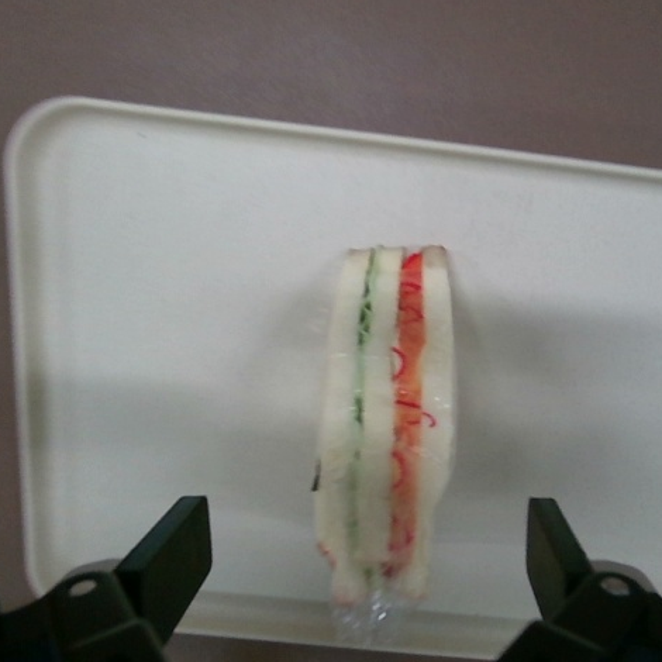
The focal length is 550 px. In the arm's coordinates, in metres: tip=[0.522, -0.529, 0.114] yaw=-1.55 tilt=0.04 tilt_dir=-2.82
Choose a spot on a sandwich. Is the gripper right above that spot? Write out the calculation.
Sandwich: at (385, 410)
Where the gripper would land: (378, 450)
Gap right in the image ~ 0.003 m
Gap up in the image ~ 0.014 m
Image right, in the arm's axes = (cos(yaw), sin(yaw)) = (cos(-1.55), sin(-1.55)) = (0.021, -1.000)
Image up, in the arm's axes = (-sin(yaw), cos(yaw)) = (1.000, 0.021)
Move = gap right * image right + gap up * image up = 0.003 * (0.021, -1.000) + 0.014 * (1.000, 0.021) = (0.014, -0.003) m
New position = tip + move = (0.522, -0.529) + (0.014, -0.003) = (0.536, -0.532) m
Distance to move = sqrt(0.014**2 + (-0.003)**2) = 0.014 m
Lined up (within 0.02 m)? 0.014 < 0.02, so yes
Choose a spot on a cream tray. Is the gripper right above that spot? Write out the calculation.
Cream tray: at (171, 268)
Where the gripper would land: (378, 450)
Gap right in the image ~ -0.099 m
Gap up in the image ~ 0.062 m
Image right, in the arm's axes = (cos(yaw), sin(yaw)) = (cos(-1.55), sin(-1.55)) = (0.021, -1.000)
Image up, in the arm's axes = (-sin(yaw), cos(yaw)) = (1.000, 0.021)
Move = gap right * image right + gap up * image up = -0.099 * (0.021, -1.000) + 0.062 * (1.000, 0.021) = (0.060, 0.100) m
New position = tip + move = (0.522, -0.529) + (0.060, 0.100) = (0.582, -0.429) m
Distance to move = sqrt(0.060**2 + 0.100**2) = 0.117 m
Lined up (within 0.02 m)? 0.117 >= 0.02, so no
